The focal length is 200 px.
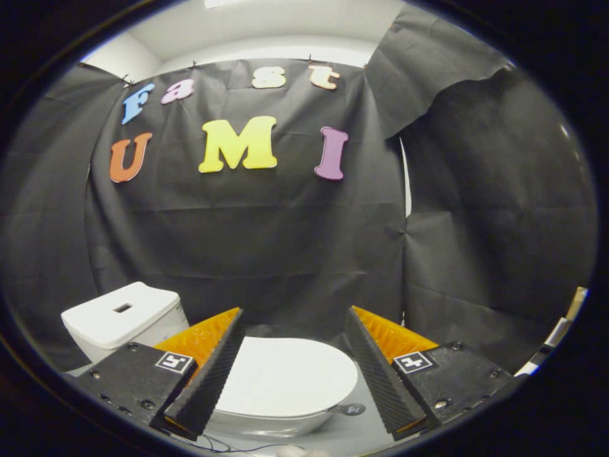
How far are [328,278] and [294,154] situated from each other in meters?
0.765

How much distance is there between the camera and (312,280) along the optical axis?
1082mm

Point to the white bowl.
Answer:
[268, 423]

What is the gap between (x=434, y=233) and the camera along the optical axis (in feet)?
2.420

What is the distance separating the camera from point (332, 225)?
3.452 ft

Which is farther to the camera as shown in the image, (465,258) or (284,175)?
(284,175)

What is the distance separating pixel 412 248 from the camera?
887 millimetres

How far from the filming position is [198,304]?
100.3 centimetres

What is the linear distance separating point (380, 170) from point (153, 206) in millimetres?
1220

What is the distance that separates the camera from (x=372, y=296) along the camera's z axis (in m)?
1.015

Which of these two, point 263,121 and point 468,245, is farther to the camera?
point 263,121

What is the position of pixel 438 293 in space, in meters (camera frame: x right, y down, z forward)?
(0.565, 0.310, 0.682)

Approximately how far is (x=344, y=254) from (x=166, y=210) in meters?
0.991

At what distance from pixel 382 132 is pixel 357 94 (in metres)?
0.346

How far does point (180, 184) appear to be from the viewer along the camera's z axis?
0.892 meters

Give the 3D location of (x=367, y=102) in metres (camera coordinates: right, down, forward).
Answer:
(0.375, -0.847, 0.932)

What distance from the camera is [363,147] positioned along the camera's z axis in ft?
3.209

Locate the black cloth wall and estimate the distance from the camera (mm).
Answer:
(268, 242), 1014 mm

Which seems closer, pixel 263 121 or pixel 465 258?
pixel 465 258
